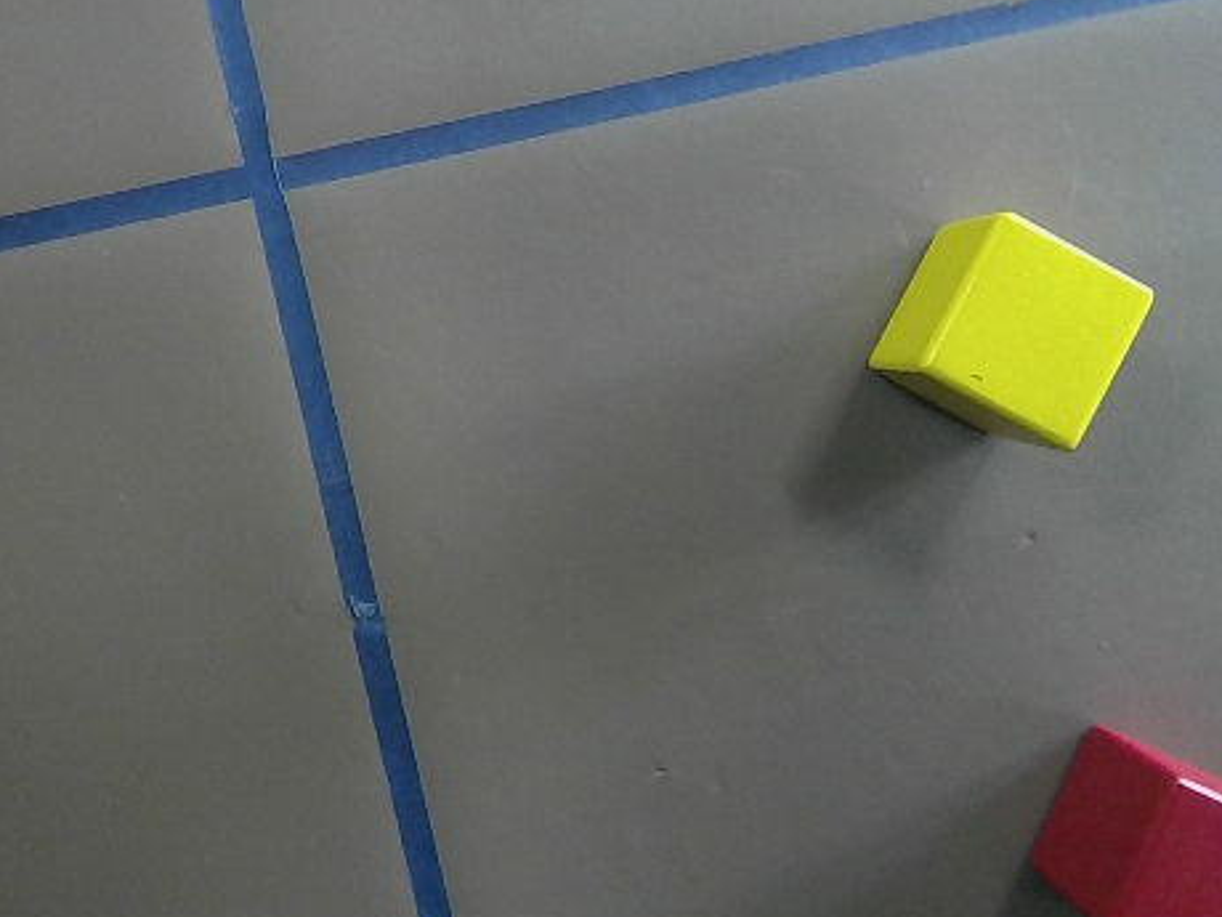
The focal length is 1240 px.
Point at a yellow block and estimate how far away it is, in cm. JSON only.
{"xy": [1013, 328], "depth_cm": 33.3}
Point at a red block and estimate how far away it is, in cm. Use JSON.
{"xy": [1186, 867], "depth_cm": 34.3}
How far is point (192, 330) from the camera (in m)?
0.366
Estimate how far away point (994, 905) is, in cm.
38.9
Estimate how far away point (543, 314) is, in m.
0.373
